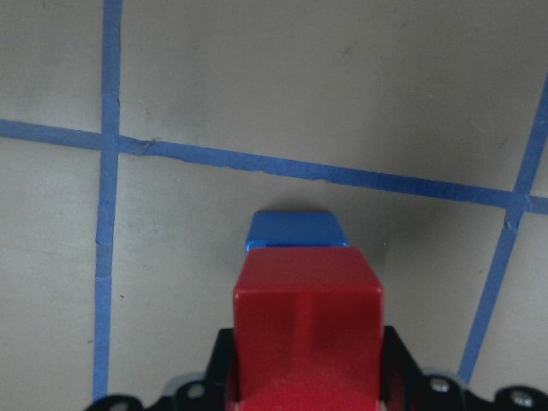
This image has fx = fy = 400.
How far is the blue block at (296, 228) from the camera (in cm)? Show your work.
Physical span ≈ 4.9 cm
Endpoints: (249, 232), (341, 226)
Apparent span = √((341 − 249)² + (232 − 226)²) = 92 px
Depth = focal length × physical span ÷ apparent span = 400 × 4.9 ÷ 92 = 21.3 cm
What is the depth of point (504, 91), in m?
0.215
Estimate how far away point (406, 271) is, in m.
0.242
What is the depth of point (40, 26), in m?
0.209
